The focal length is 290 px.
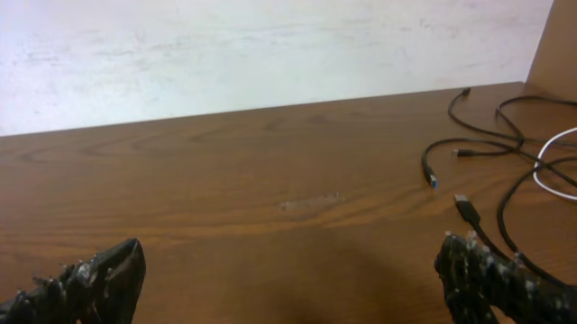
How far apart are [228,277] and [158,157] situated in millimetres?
277

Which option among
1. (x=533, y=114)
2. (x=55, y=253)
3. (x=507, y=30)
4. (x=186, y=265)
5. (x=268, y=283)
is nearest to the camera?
(x=268, y=283)

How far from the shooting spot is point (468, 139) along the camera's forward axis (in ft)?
1.46

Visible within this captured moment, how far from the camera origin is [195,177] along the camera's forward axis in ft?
1.39

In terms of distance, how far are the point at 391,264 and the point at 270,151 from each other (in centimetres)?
25.3

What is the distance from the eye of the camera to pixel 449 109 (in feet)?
1.75

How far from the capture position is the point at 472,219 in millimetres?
312

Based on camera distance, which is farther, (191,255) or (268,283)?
(191,255)

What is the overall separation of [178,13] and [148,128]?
0.732 ft

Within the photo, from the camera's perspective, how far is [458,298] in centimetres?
8.5

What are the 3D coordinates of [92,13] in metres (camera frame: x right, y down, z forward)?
(-0.332, -0.252, 0.496)

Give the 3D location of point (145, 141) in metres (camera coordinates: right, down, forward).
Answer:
(-0.255, -0.035, 0.531)

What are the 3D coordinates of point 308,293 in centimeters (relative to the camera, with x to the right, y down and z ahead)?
(2.0, 11.9, 26.1)

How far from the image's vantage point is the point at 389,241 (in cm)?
30.1

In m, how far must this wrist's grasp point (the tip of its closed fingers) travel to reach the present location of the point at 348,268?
0.20

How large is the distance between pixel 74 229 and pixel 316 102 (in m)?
0.46

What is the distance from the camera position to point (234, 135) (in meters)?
0.52

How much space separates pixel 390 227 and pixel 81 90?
23.87 inches

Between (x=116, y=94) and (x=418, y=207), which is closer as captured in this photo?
(x=418, y=207)

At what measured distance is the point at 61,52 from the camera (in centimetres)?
52.6

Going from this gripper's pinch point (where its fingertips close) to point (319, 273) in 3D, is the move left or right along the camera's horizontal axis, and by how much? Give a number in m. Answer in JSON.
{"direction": "right", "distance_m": 0.032}

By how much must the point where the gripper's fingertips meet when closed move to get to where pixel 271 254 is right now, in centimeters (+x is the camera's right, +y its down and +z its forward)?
(-1.4, 6.1, 20.5)

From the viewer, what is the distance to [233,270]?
28.7 centimetres

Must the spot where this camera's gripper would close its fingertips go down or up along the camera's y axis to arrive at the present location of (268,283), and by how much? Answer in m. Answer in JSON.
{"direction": "down", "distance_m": 0.080}

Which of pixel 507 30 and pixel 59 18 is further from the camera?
pixel 507 30

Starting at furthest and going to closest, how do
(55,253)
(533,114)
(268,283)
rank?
(533,114), (55,253), (268,283)
